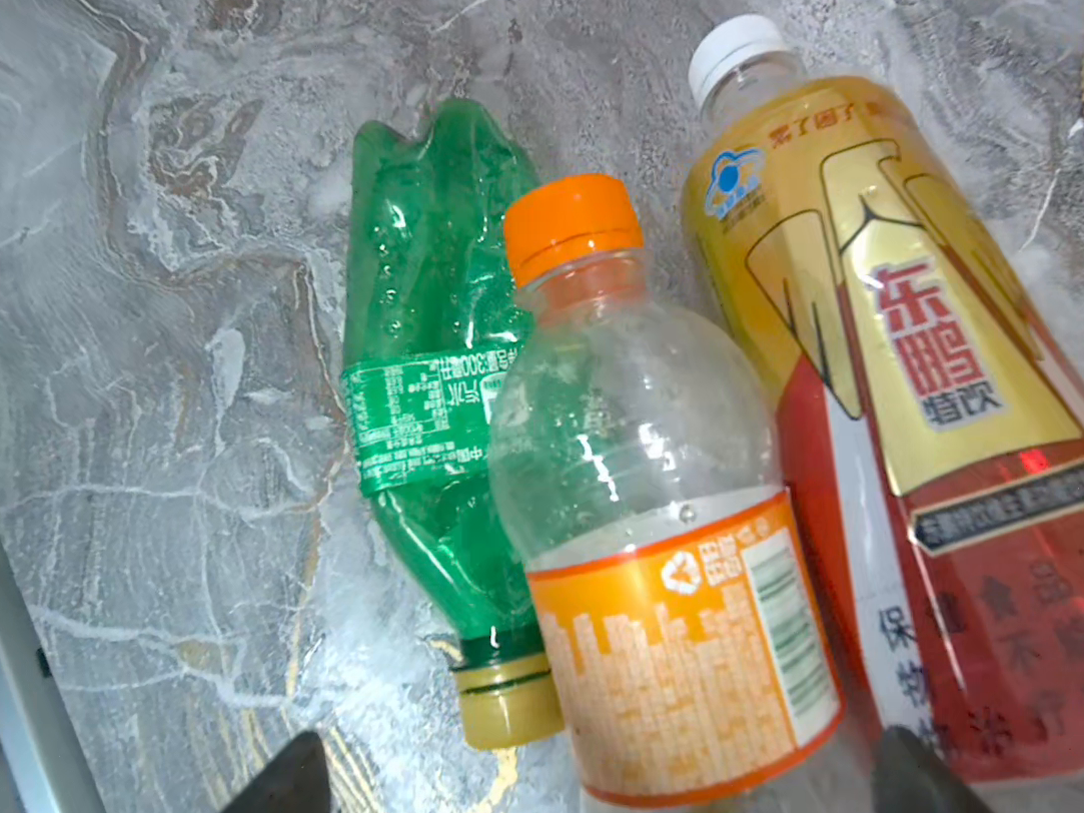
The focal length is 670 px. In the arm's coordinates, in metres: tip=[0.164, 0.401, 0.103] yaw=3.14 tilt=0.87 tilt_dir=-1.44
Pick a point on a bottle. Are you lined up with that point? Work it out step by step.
Bottle: pixel (642, 405)
Going straight down, the gripper lands at: (612, 749)
Offset right in the picture ≈ 0.008 m
Offset up in the picture ≈ 0.053 m
Picture right, in the arm's axes = (cos(yaw), sin(yaw)) = (cos(3.14), sin(3.14)) = (-1.000, 0.002)
Picture up, in the arm's axes = (-sin(yaw), cos(yaw)) = (-0.002, -1.000)
Move = offset right × picture right + offset up × picture up = 0.008 × (-1.000, 0.002) + 0.053 × (-0.002, -1.000) = (-0.008, -0.053) m
Target = tip + move = (0.164, 0.401) + (-0.008, -0.053) = (0.156, 0.348) m
Length of the move = √((-0.008)² + (-0.053)²) = 0.054 m
Lined up (within 0.02 m)? 0.054 ≥ 0.02, so no
